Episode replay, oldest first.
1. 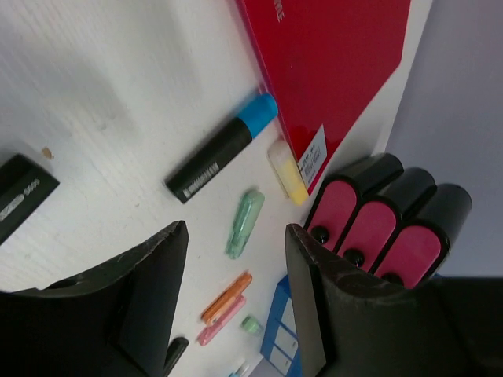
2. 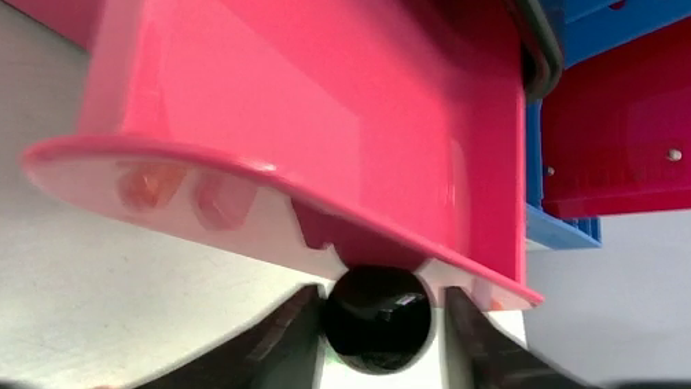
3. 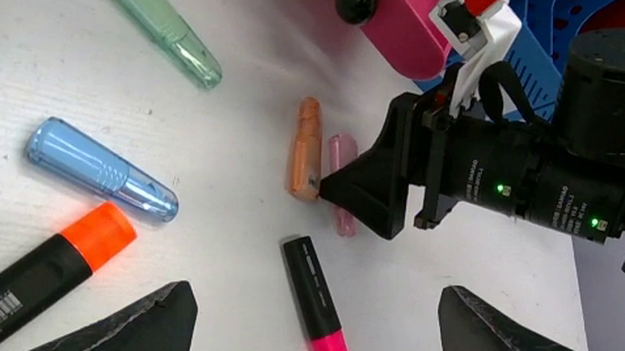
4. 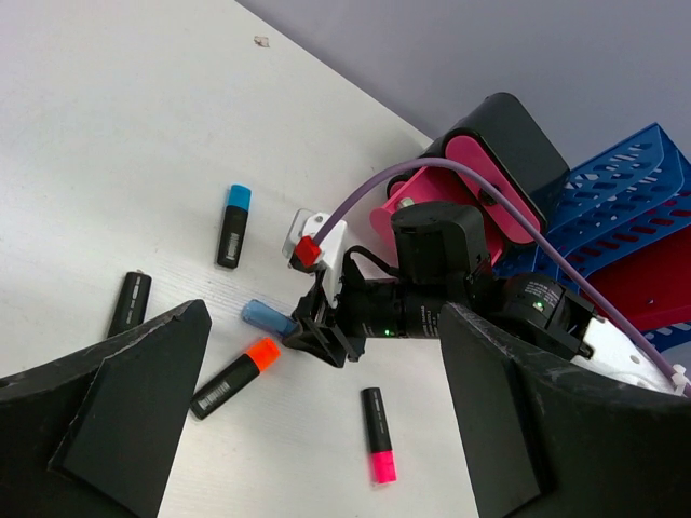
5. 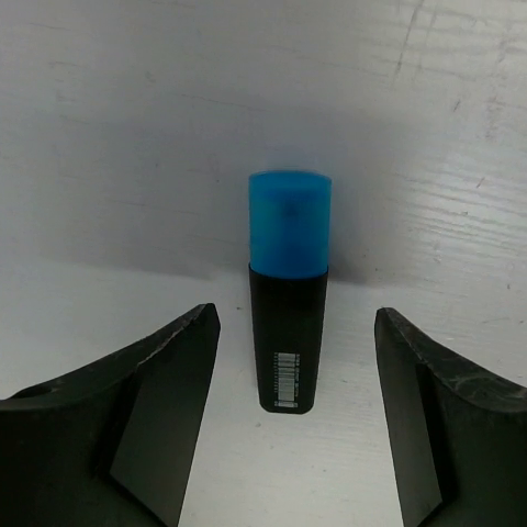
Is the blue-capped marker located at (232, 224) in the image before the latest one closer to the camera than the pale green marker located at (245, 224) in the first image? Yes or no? No
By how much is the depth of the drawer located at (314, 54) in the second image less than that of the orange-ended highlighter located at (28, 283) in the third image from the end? 0.071 meters
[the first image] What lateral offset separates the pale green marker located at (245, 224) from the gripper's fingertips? Right by 0.005 meters
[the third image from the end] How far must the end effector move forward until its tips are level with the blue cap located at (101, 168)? 0.121 meters
